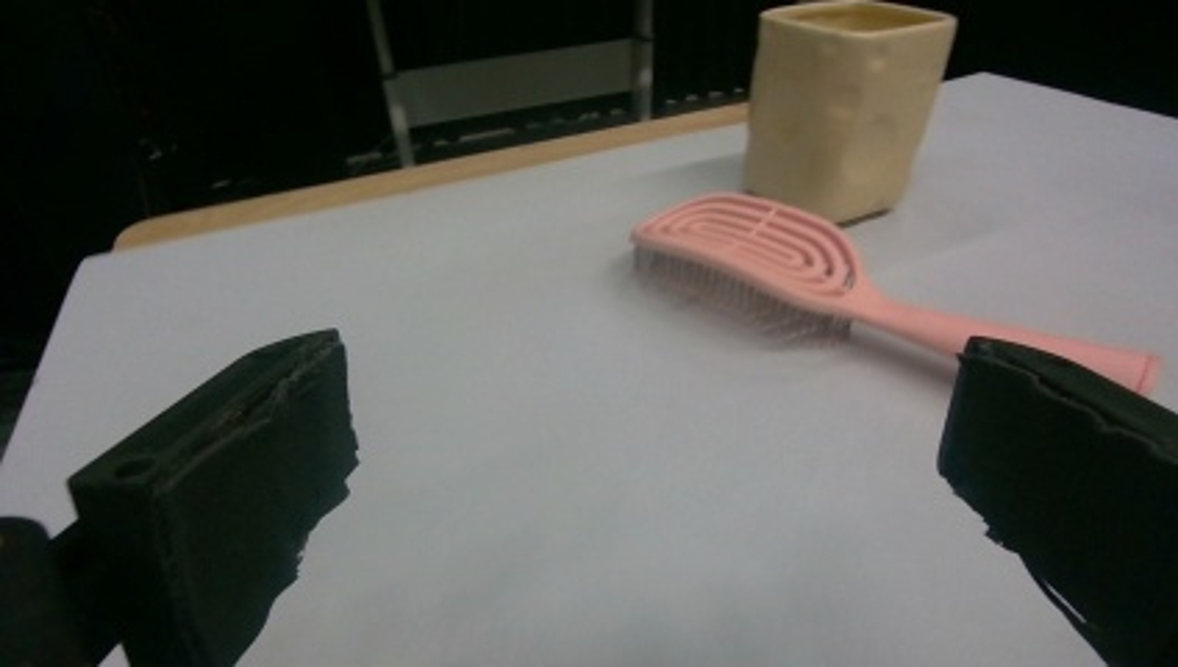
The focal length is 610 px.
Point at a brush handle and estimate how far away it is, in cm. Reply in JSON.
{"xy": [937, 329], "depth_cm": 24.8}
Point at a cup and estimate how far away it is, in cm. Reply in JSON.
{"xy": [851, 54], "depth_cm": 30.2}
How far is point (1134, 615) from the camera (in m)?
0.064
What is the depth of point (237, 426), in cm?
6.5
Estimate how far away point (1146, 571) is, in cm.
6.3
